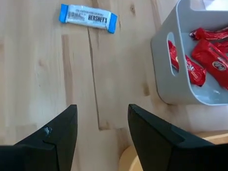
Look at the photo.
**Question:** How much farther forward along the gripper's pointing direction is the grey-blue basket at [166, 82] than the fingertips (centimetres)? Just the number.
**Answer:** 11.7

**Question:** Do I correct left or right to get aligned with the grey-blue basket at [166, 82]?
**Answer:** right

